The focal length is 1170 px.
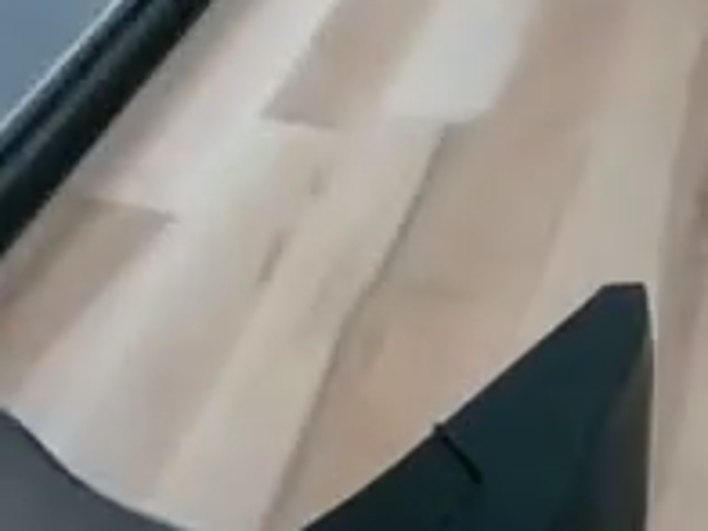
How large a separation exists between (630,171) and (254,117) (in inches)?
5.86

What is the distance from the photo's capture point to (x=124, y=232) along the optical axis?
0.447m

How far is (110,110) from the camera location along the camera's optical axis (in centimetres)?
48.7

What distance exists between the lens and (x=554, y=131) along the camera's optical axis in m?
0.445

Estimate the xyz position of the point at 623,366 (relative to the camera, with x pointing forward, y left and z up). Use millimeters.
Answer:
(88, -20, -8)

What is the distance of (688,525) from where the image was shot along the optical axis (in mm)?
330

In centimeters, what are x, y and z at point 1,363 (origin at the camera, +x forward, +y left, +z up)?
(41.6, 10.6, -2.9)

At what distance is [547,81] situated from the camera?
1.524 feet

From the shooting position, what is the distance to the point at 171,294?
1.389 feet

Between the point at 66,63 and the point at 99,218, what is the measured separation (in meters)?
0.074

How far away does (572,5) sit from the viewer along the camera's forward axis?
494mm

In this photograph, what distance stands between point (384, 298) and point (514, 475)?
0.334m

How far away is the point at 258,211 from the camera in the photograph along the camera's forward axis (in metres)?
0.443

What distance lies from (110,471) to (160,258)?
0.272 ft

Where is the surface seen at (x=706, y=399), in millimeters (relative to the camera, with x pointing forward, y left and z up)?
(355, -108, -42)

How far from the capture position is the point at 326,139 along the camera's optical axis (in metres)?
0.462
